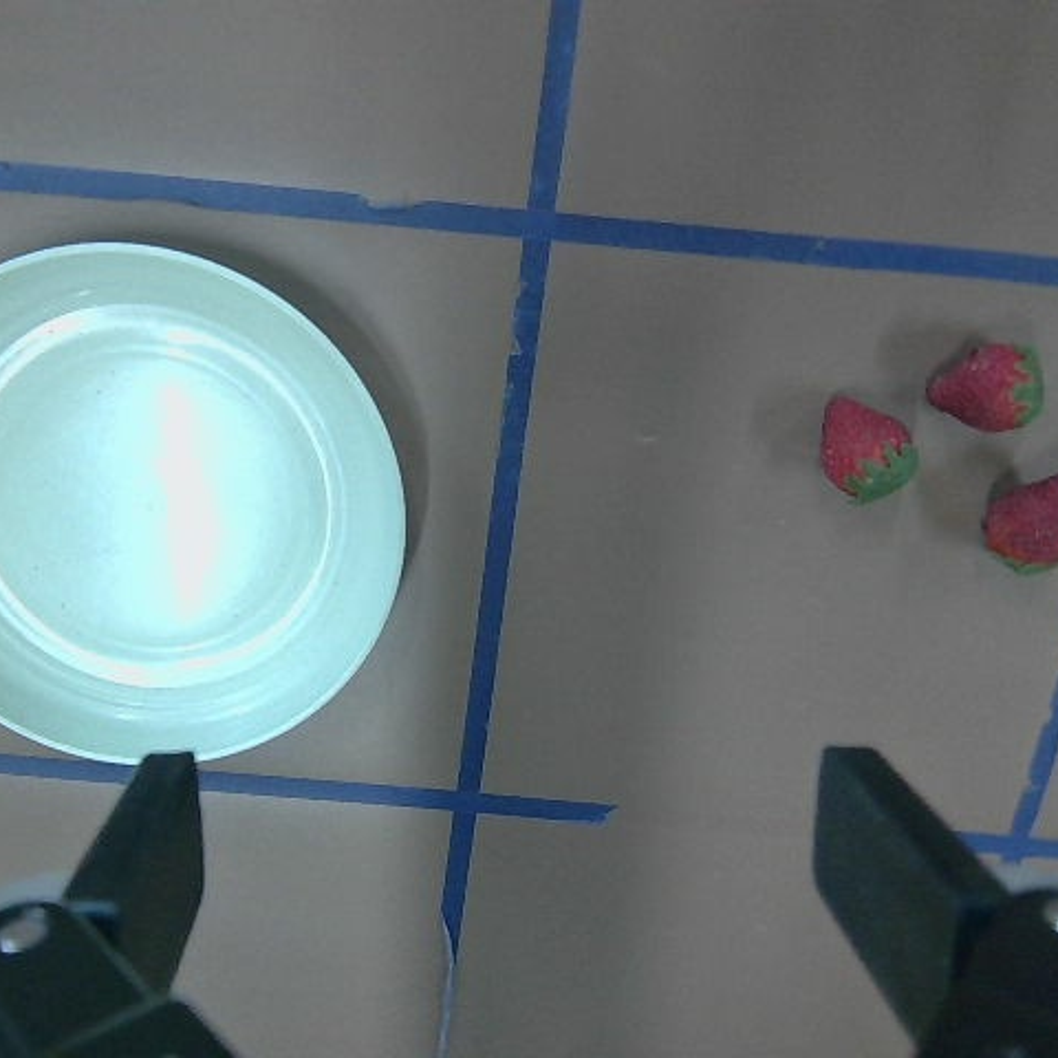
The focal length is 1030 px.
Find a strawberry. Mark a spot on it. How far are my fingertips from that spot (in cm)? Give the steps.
Where the fingertips would meet: pixel (505, 776), depth ≈ 15.9 cm
Strawberry: pixel (867, 450), depth ≈ 36.2 cm
Ahead = object depth − fingertip depth = 36.2 − 15.9 = 20.3 cm
Right of the fingertips ≈ 14.2 cm
Down from the fingertips ≈ -6.5 cm
Total distance = √(ahead² + right² + down²) = √(20.3² + 14.2² + (-6.5)²) = 25.6 cm
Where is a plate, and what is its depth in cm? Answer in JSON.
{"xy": [128, 474], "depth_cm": 38.9}
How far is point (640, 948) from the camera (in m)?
0.464
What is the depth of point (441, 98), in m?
0.351
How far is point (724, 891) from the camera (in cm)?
45.4
